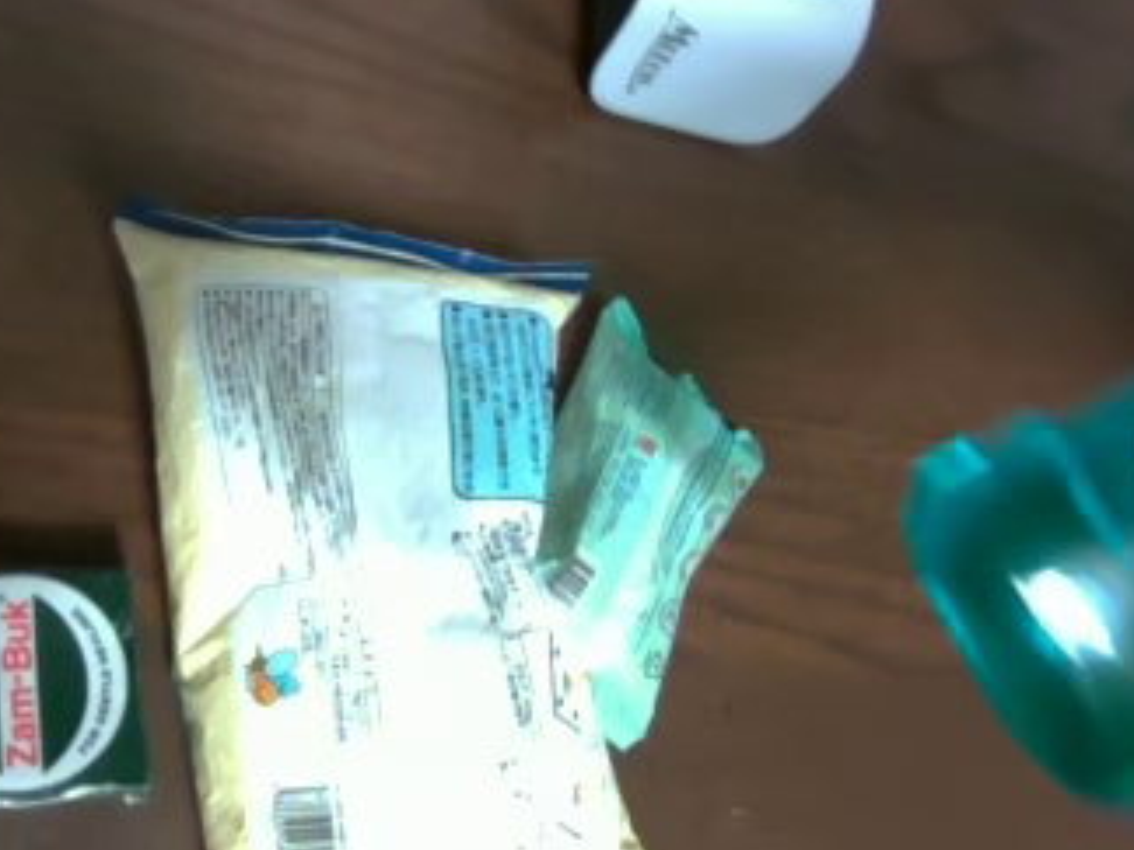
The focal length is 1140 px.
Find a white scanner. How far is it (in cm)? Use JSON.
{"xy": [733, 29], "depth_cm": 38.0}
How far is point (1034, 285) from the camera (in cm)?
48.4
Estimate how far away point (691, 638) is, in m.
0.40
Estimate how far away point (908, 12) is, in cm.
48.4
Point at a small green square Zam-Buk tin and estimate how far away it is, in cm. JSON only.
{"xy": [19, 638], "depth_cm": 29.4}
